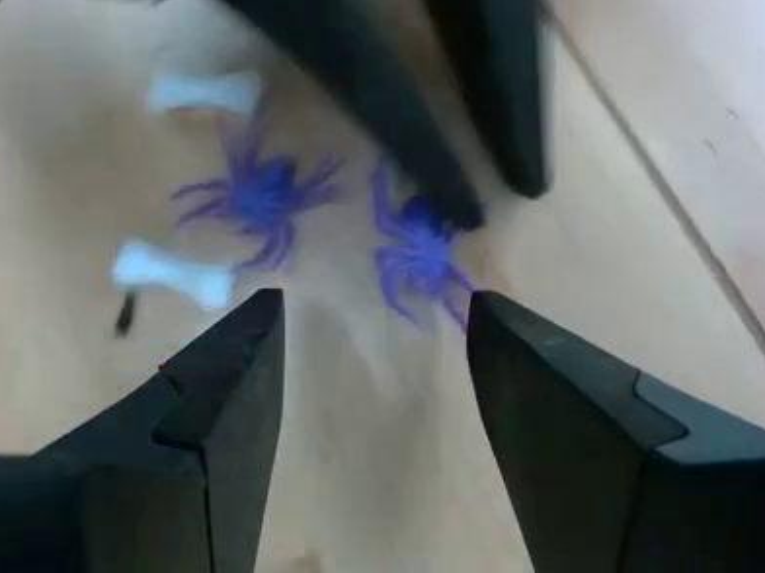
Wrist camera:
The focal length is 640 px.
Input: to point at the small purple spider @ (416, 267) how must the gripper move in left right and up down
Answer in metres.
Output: 0.006 m to the right, then 0.003 m up
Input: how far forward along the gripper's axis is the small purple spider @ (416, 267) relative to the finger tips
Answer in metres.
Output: roughly 0.017 m
